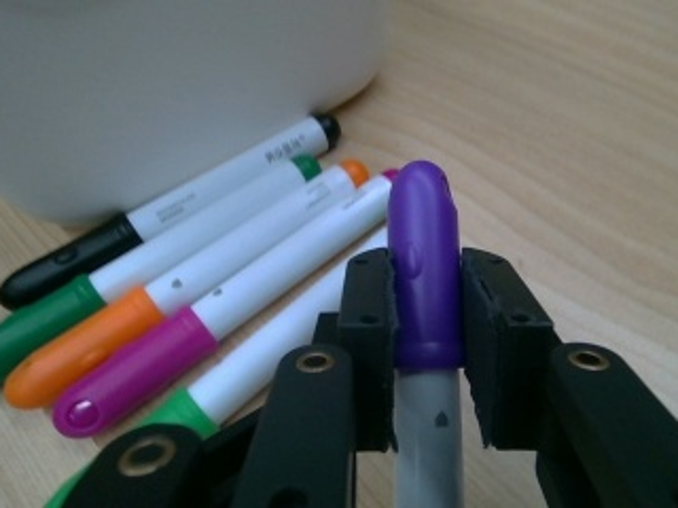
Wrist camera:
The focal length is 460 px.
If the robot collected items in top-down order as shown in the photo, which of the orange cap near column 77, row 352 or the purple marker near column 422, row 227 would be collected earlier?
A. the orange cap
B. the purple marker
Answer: B
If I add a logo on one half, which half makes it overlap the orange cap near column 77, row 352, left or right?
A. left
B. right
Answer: A
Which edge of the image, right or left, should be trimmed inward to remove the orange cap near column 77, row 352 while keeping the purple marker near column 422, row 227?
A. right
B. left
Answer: B
